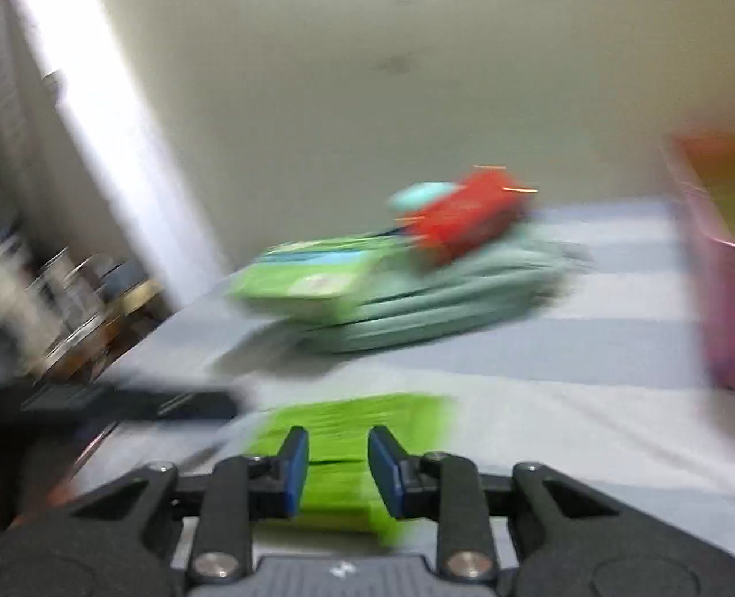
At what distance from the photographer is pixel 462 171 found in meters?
0.49

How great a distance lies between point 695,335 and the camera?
0.642 feet

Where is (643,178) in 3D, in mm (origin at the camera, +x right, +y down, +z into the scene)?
(277, -127, 360)

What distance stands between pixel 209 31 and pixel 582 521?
0.77 metres

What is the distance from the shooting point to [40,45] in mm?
654

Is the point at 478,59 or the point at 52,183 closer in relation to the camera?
the point at 478,59

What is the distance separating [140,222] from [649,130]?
849 millimetres

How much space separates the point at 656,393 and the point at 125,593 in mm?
223

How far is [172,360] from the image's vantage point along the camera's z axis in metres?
0.47

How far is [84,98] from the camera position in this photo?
70.7 centimetres

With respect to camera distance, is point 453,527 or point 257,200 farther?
point 257,200

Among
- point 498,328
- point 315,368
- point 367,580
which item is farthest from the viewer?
point 315,368

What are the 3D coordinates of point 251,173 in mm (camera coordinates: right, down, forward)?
(-200, -222, 721)

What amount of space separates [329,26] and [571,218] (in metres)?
0.37

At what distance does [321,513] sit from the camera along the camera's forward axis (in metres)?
0.15

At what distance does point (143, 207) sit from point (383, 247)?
0.66m

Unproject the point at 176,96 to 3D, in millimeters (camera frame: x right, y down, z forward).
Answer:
(-360, -403, 720)

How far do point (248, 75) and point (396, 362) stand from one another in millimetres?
535

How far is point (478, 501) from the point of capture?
7.5cm

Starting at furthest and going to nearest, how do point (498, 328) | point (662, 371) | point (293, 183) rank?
point (293, 183) → point (498, 328) → point (662, 371)

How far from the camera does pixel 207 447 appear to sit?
28.3cm

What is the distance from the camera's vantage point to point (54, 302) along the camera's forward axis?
1.16 metres

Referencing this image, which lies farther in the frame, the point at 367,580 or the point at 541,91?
the point at 541,91
